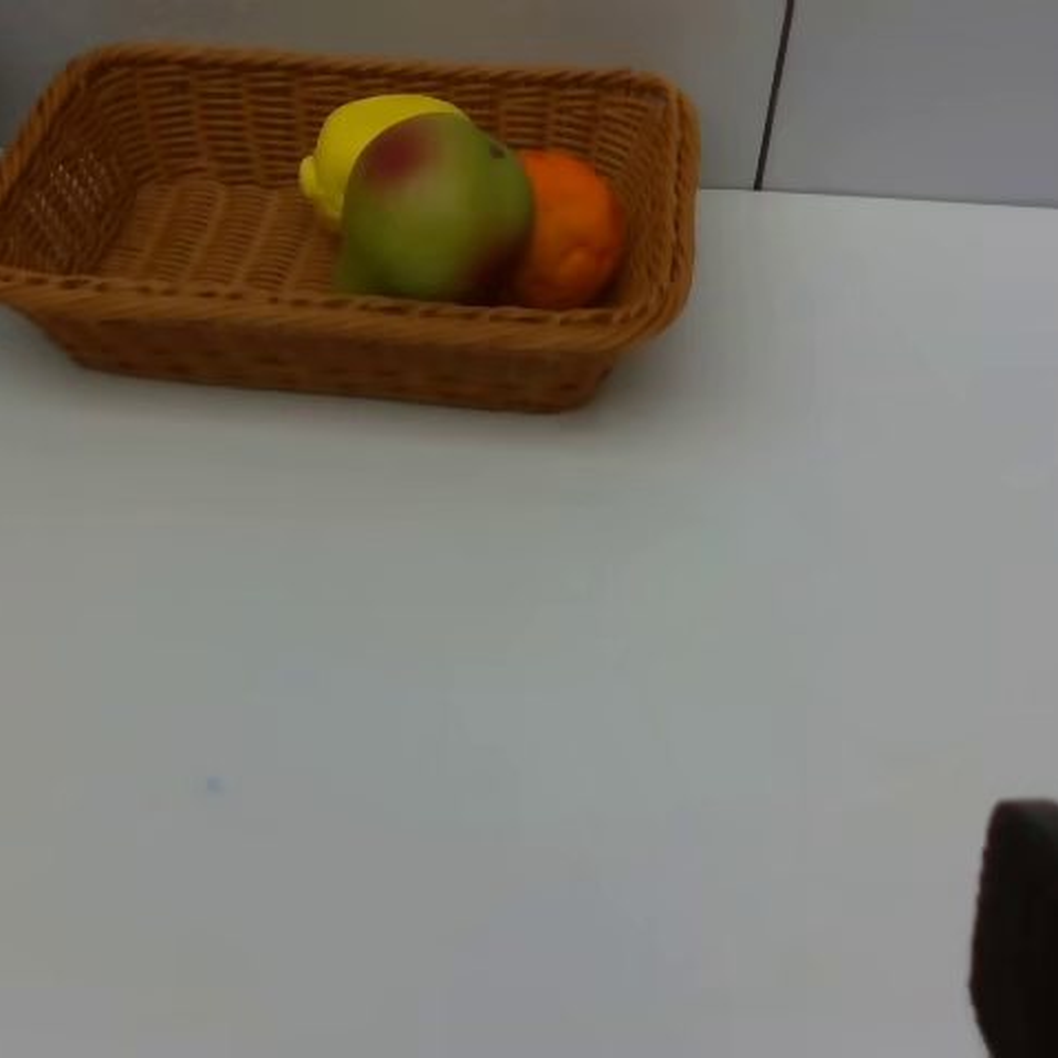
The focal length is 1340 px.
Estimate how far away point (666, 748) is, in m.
0.458
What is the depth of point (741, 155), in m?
0.671
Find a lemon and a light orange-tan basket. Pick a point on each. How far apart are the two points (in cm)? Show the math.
Lemon: pixel (364, 128), depth ≈ 59.9 cm
Light orange-tan basket: pixel (309, 351), depth ≈ 55.3 cm
Difference across the image ≈ 10.7 cm
Depth difference = 59.9 - 55.3 = 4.6 cm
Total distance = √(difference across the image² + depth difference²) = √(10.7² + 4.6²) = 11.6 cm
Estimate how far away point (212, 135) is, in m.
0.671
